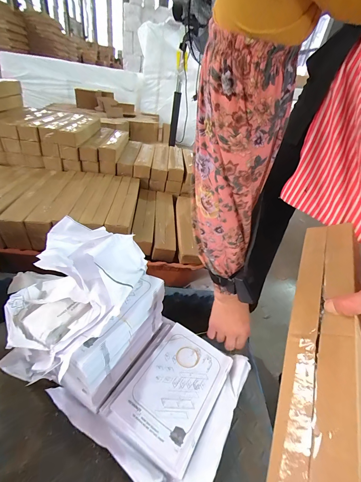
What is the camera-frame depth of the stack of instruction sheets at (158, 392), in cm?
45.4
